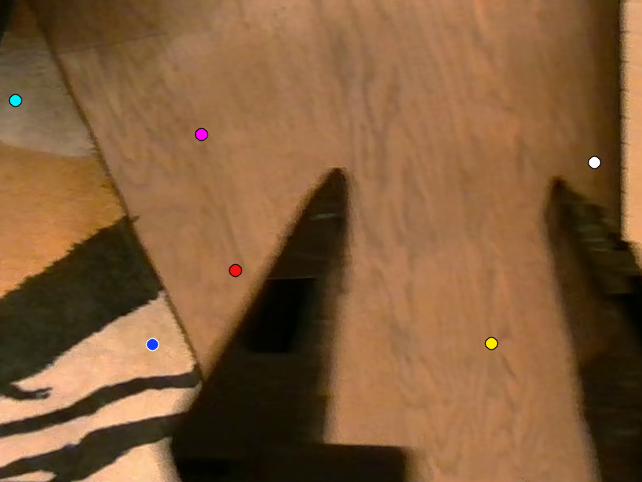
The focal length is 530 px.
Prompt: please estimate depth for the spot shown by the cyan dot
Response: 49.0 cm

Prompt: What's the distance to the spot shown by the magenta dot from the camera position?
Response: 50.9 cm

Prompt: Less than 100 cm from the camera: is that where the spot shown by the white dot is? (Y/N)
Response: Y

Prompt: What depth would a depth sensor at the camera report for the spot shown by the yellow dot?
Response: 60.9 cm

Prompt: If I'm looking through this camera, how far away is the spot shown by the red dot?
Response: 56.9 cm

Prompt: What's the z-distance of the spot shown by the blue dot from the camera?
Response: 60.0 cm

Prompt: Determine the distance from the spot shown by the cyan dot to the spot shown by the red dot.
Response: 24.3 cm

